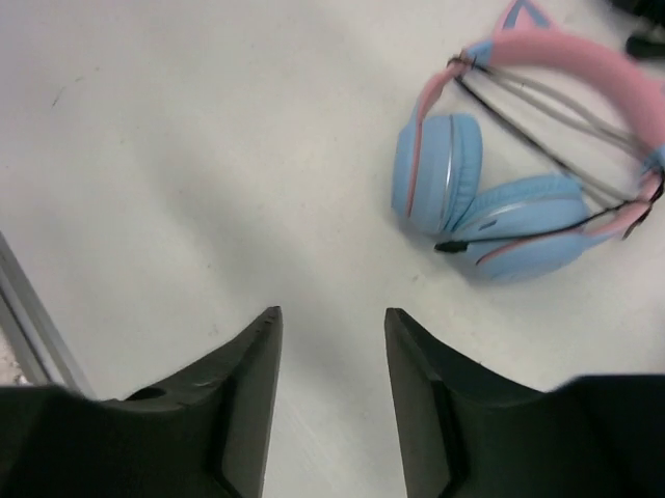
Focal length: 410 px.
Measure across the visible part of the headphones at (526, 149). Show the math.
True size ≈ 17.3 cm
Endpoints: (423, 90), (644, 218)
Size in pixels = √((644 − 423)² + (218 − 90)²) = 255 px
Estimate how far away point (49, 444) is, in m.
0.035
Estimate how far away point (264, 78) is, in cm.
37.7
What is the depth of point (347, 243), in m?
0.331
